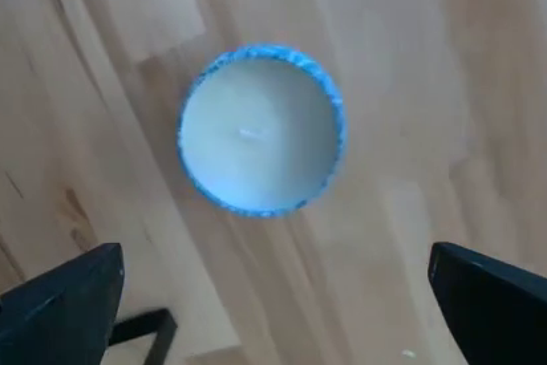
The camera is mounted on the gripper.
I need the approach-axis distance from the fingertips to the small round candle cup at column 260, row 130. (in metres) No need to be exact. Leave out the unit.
0.06
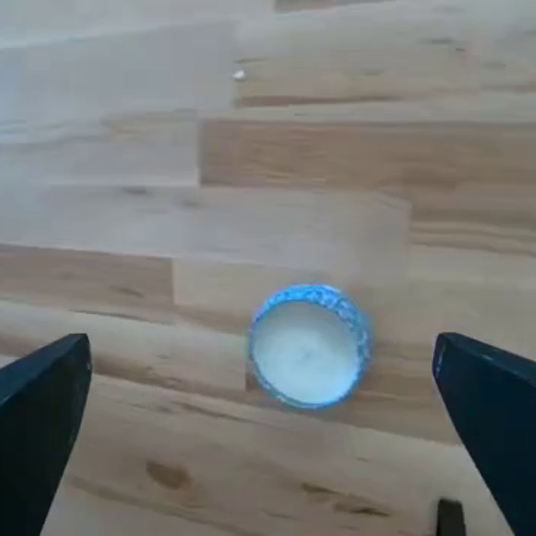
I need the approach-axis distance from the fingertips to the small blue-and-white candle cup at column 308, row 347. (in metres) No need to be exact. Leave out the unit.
0.12
